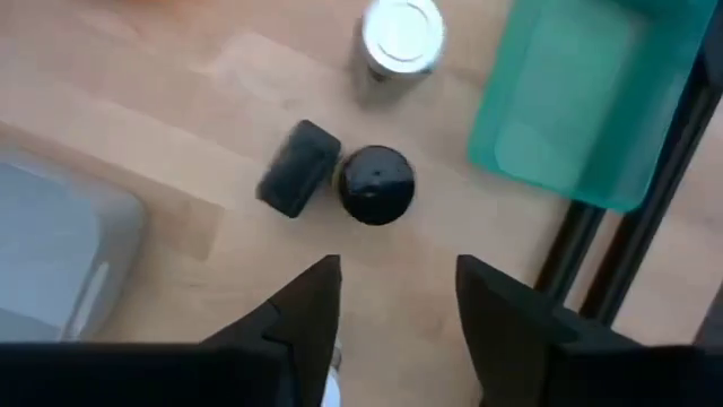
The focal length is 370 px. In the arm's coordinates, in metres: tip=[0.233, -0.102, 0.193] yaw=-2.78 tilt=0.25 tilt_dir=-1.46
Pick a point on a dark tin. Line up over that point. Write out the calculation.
Dark tin: at (296, 167)
Where the gripper would land: (372, 219)
Offset right in the picture: about -0.044 m
Offset up in the picture: about 0.028 m
Picture right, in the arm's axes = (cos(yaw), sin(yaw)) = (cos(-2.78), sin(-2.78)) = (-0.935, -0.354)
Picture up, in the arm's axes = (-sin(yaw), cos(yaw)) = (0.354, -0.935)
Move = offset right * picture right + offset up * picture up = -0.044 * (-0.935, -0.354) + 0.028 * (0.354, -0.935) = (0.051, -0.011) m
Goal = tip + move = (0.233, -0.102) + (0.051, -0.011) = (0.284, -0.113) m
Distance to move = sqrt(0.051^2 + (-0.011)^2) = 0.052 m
Lined up before the move (within 0.02 m)? 0.052 >= 0.02, so no
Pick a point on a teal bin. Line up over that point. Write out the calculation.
Teal bin: at (576, 102)
Where the gripper would land: (372, 219)
Offset right in the picture: about 0.193 m
Offset up in the picture: about 0.085 m
Picture right, in the arm's axes = (cos(yaw), sin(yaw)) = (cos(-2.78), sin(-2.78)) = (-0.935, -0.354)
Picture up, in the arm's axes = (-sin(yaw), cos(yaw)) = (0.354, -0.935)
Move = offset right * picture right + offset up * picture up = 0.193 * (-0.935, -0.354) + 0.085 * (0.354, -0.935) = (-0.150, -0.148) m
Goal = tip + move = (0.233, -0.102) + (-0.150, -0.148) = (0.083, -0.250) m
Distance to move = sqrt((-0.150)^2 + (-0.148)^2) = 0.211 m
Lined up before the move (within 0.02 m)? 0.211 >= 0.02, so no
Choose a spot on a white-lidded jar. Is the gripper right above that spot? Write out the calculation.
White-lidded jar: at (403, 33)
Where the gripper would land: (372, 219)
Offset right in the picture: about 0.018 m
Offset up in the picture: about 0.100 m
Picture right, in the arm's axes = (cos(yaw), sin(yaw)) = (cos(-2.78), sin(-2.78)) = (-0.935, -0.354)
Picture up, in the arm's axes = (-sin(yaw), cos(yaw)) = (0.354, -0.935)
Move = offset right * picture right + offset up * picture up = 0.018 * (-0.935, -0.354) + 0.100 * (0.354, -0.935) = (0.019, -0.100) m
Goal = tip + move = (0.233, -0.102) + (0.019, -0.100) = (0.252, -0.202) m
Distance to move = sqrt(0.019^2 + (-0.100)^2) = 0.102 m
Lined up (within 0.02 m)? 0.102 >= 0.02, so no
